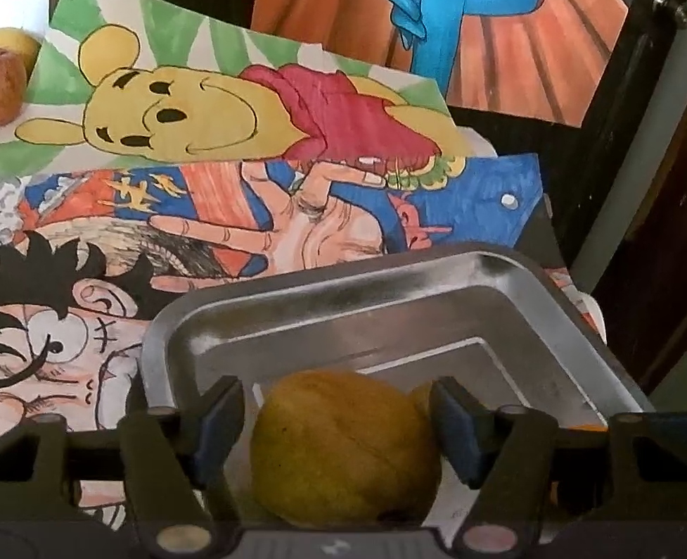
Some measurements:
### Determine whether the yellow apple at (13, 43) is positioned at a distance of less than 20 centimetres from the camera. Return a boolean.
False

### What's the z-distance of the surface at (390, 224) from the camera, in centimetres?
28.3 centimetres.

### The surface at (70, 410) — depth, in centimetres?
18.1 centimetres.

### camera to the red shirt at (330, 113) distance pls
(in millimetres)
427 millimetres.

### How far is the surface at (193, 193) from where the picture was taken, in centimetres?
27.6 centimetres.

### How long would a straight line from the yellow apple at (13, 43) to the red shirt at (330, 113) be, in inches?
11.2 inches.

